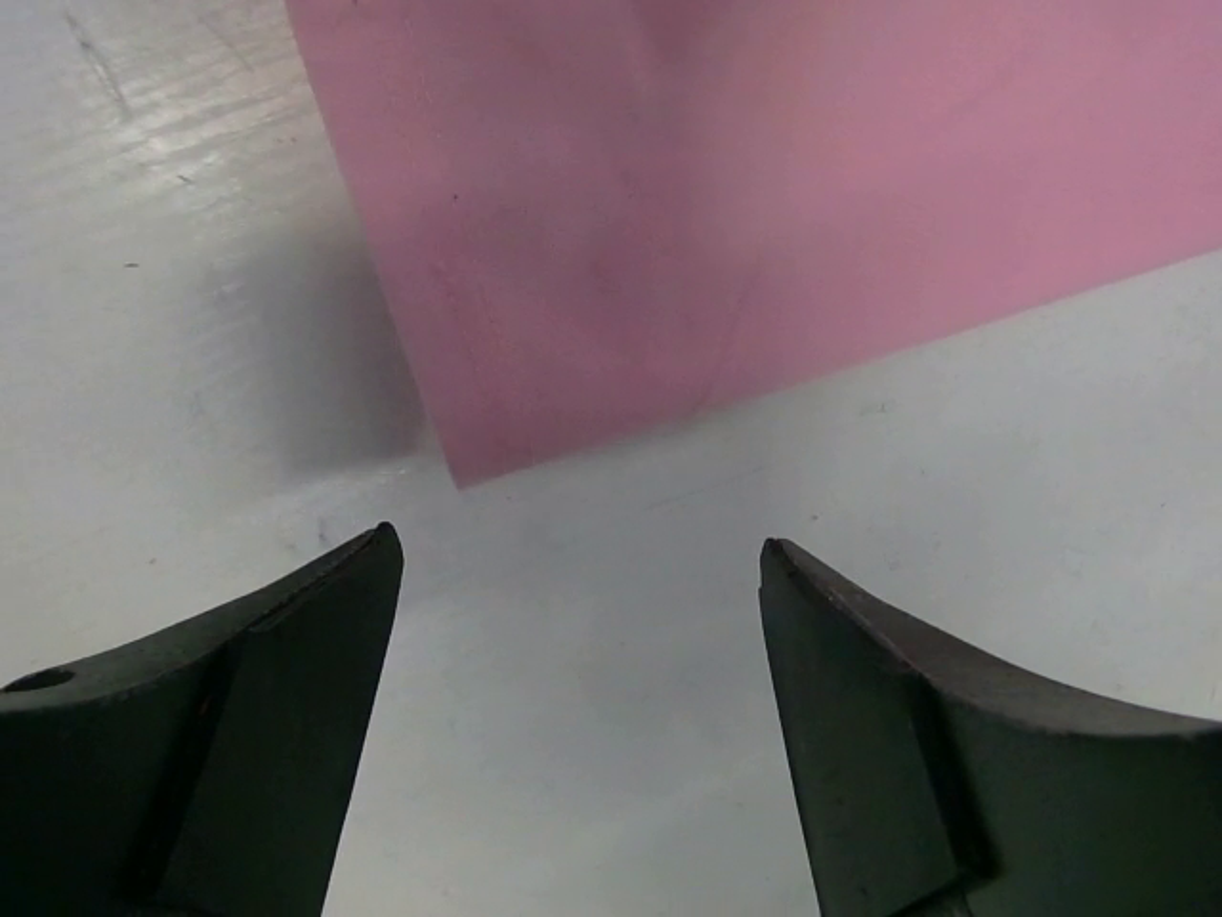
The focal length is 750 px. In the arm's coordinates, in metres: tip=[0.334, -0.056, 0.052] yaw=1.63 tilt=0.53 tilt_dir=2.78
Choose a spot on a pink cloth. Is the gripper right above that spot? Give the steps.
Pink cloth: pixel (646, 211)
Spot straight below the gripper: (549, 472)
Offset right in the image ≈ 0.022 m
Offset up in the image ≈ 0.062 m
Image right, in the arm's axes = (cos(yaw), sin(yaw)) = (cos(1.63), sin(1.63)) = (-0.059, 0.998)
Image up, in the arm's axes = (-sin(yaw), cos(yaw)) = (-0.998, -0.059)
Move = offset right × image right + offset up × image up = 0.022 × (-0.059, 0.998) + 0.062 × (-0.998, -0.059) = (-0.063, 0.018) m
Target = tip + move = (0.334, -0.056) + (-0.063, 0.018) = (0.271, -0.038) m
Distance to move = √((-0.063)² + 0.018²) = 0.066 m
Lined up (within 0.02 m)? 0.066 ≥ 0.02, so no
